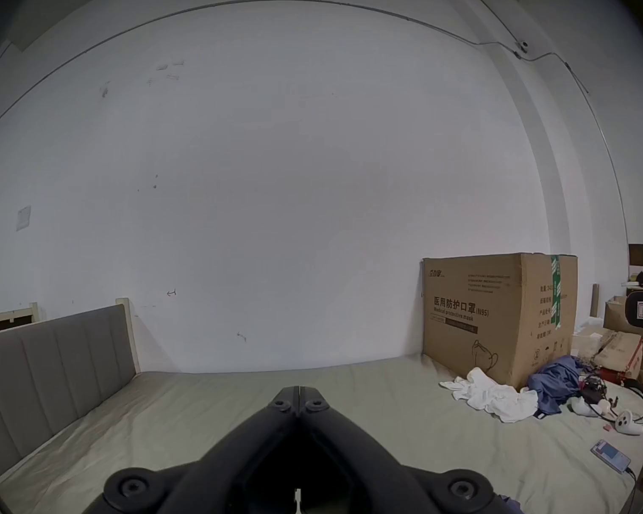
the surface at <403, 222> depth (from camera) = 1.191 m
the surface at <306, 87> vs the surface at <155, 429> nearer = the surface at <155, 429>
the surface at <257, 386> camera range = 0.839 m
distance between the surface at <155, 429> and the surface at <275, 170> = 1.157 m
lens-to-surface at <168, 261> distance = 0.988 m
the surface at <272, 321> z-depth = 1.052 m
viewer distance to the surface at <275, 170> = 1.102 m
